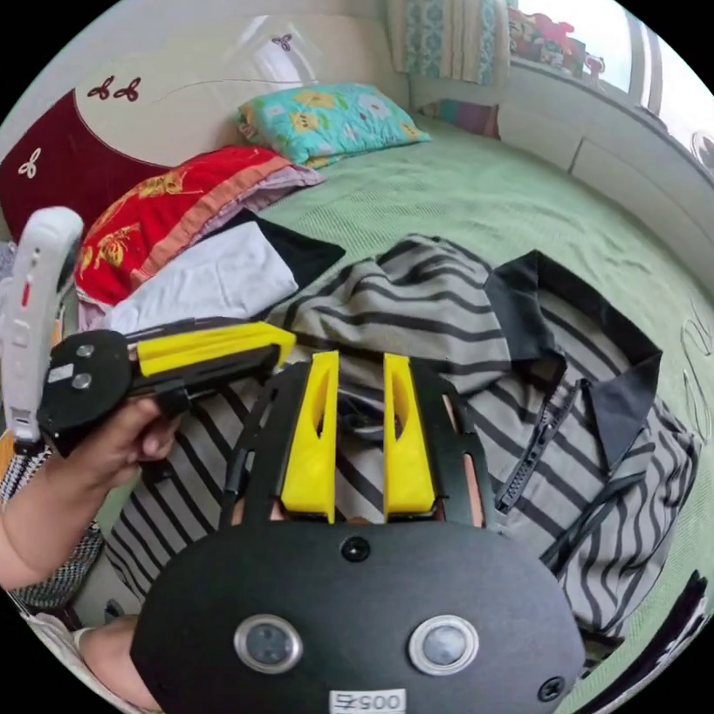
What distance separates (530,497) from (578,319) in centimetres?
20.0

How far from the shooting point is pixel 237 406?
200 millimetres

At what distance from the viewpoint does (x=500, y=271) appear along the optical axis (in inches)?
9.80

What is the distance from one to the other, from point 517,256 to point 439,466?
350mm

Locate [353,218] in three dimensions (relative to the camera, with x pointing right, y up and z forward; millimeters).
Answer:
(-7, 228, 365)

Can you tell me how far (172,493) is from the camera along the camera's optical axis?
0.553 feet

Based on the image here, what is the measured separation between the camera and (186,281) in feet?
0.890

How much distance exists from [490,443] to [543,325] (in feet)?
0.399

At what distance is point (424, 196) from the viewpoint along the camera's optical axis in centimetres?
39.3

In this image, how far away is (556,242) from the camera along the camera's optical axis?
0.313 m

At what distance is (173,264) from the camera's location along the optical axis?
0.910ft

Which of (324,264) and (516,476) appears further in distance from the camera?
(324,264)

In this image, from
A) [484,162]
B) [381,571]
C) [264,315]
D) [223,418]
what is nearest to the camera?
[381,571]

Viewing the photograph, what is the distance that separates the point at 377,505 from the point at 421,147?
34.24 inches

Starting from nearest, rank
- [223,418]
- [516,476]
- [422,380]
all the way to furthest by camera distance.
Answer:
[422,380], [516,476], [223,418]

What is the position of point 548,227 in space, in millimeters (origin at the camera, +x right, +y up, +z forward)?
(361, 249, 338)

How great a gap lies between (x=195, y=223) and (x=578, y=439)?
0.633 meters

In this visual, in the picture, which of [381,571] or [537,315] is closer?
[381,571]

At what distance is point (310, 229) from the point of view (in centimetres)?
35.7

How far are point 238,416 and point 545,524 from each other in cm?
27.3

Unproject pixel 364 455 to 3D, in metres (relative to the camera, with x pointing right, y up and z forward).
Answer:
(0.005, -0.072, 0.171)

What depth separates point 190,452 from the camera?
0.602ft

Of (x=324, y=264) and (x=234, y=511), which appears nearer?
(x=234, y=511)
